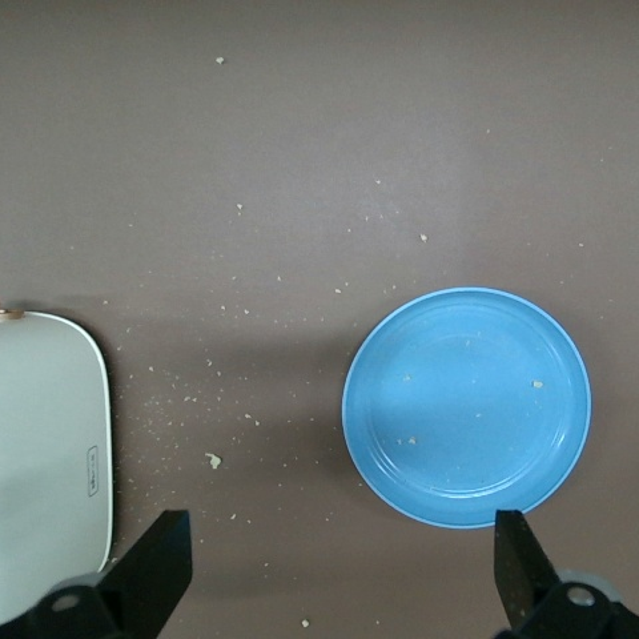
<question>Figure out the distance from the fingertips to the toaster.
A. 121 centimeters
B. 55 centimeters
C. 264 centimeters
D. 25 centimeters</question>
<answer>D.</answer>
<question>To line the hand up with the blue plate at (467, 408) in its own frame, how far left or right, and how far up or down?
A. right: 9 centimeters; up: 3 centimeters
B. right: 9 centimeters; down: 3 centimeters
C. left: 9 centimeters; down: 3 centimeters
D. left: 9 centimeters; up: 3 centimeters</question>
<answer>B.</answer>
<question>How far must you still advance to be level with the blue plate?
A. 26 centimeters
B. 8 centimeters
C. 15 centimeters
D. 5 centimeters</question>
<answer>A.</answer>
